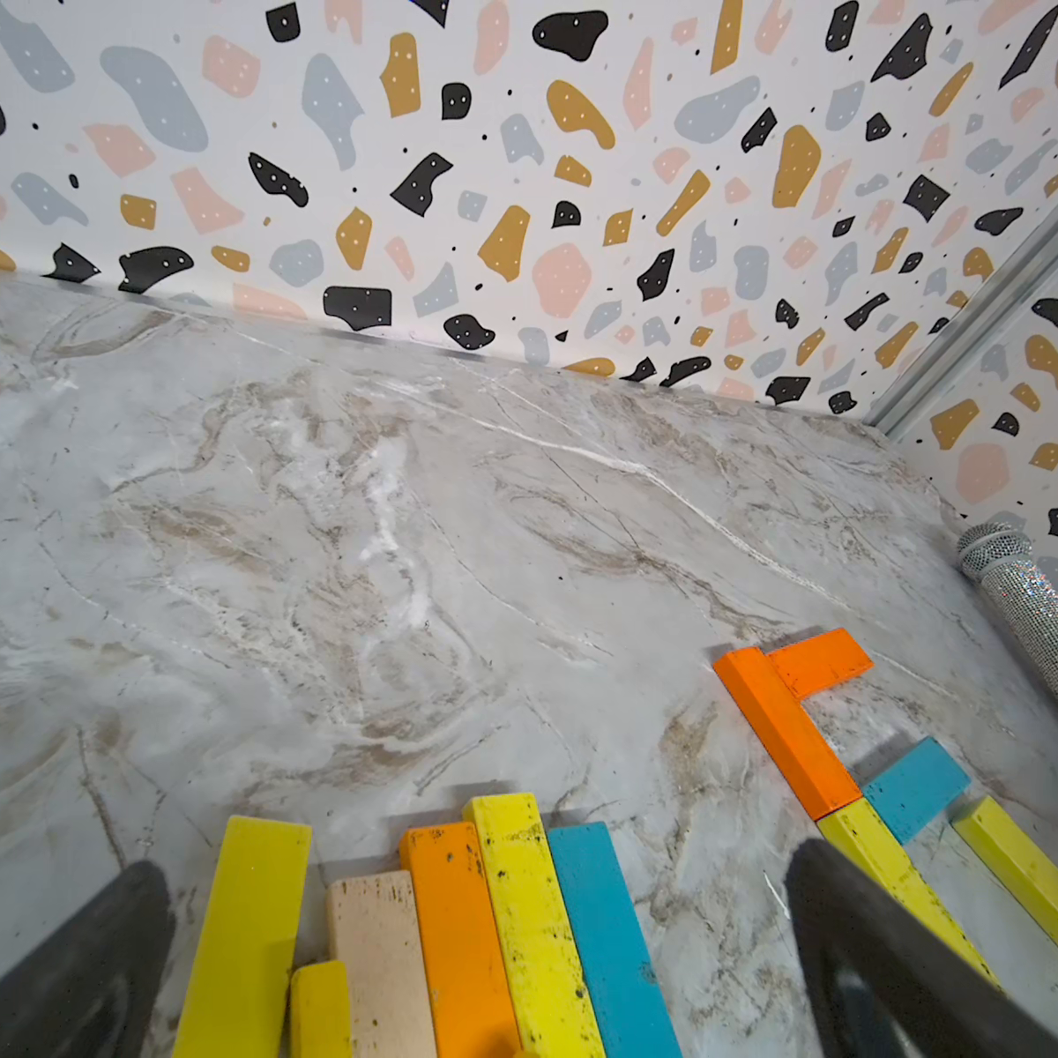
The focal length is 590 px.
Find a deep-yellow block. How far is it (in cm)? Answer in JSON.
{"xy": [246, 949], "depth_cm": 18.7}
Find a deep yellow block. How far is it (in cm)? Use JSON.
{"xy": [851, 828], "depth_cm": 29.7}
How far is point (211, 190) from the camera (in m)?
0.400
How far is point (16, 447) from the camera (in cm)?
29.4
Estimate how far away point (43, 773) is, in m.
0.212
